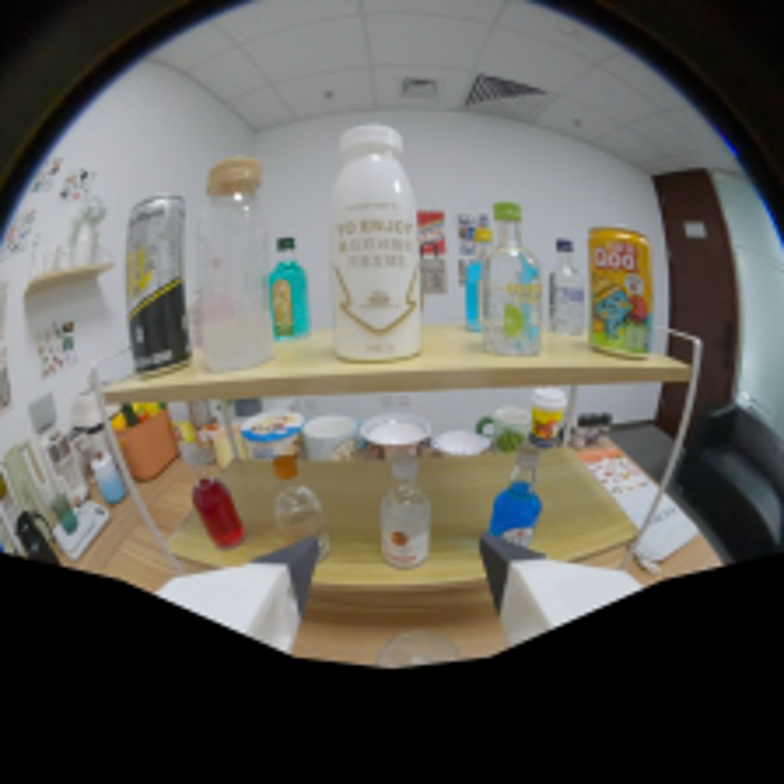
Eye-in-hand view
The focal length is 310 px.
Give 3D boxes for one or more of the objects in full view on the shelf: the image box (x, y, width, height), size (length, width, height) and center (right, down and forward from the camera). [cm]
1. clear glass bottle: [382, 455, 48, 112], [3.6, 2.1, 9.8], [1.1, 9.7, 21.1] cm

